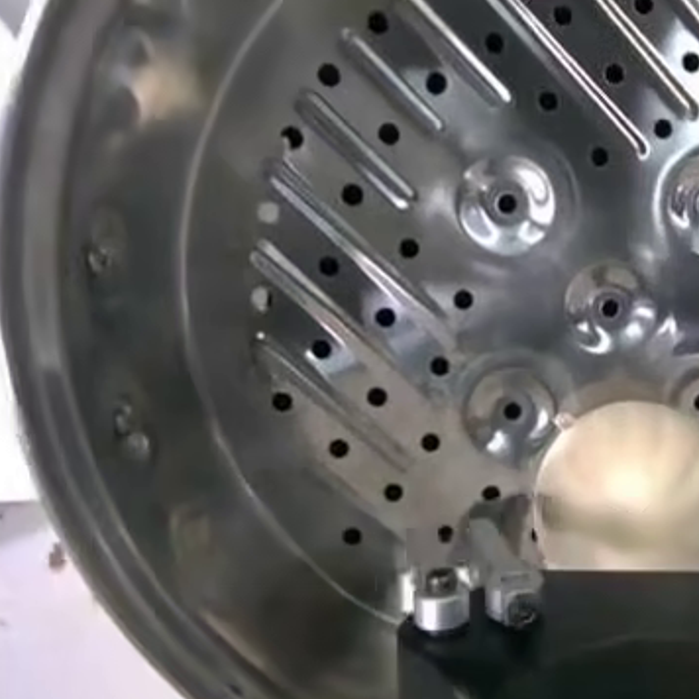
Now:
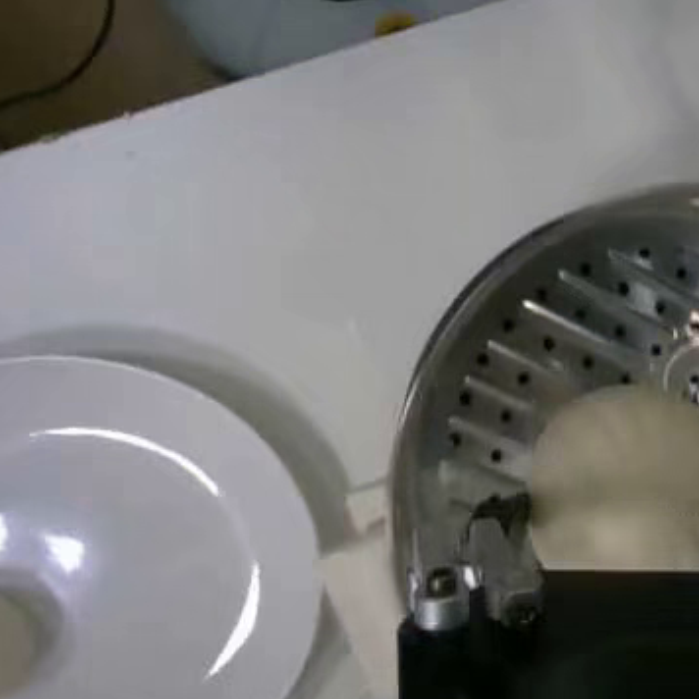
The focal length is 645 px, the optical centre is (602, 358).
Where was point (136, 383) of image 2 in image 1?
out of view
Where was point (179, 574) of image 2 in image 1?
out of view
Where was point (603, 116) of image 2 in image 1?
out of view
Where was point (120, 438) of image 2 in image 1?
out of view
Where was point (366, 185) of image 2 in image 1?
out of view
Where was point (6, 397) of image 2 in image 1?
out of view
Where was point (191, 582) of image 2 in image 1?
out of view
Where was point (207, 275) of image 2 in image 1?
out of view
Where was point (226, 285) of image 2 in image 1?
out of view
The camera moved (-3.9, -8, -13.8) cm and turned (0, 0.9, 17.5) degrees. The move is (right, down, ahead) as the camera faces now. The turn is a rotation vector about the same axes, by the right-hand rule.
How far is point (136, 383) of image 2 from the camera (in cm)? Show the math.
Match in image 1: out of view, so can't triangulate
Estimated depth ≈ 42.4 cm
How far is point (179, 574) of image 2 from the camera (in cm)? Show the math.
Match in image 1: out of view, so can't triangulate
Estimated depth ≈ 45.2 cm
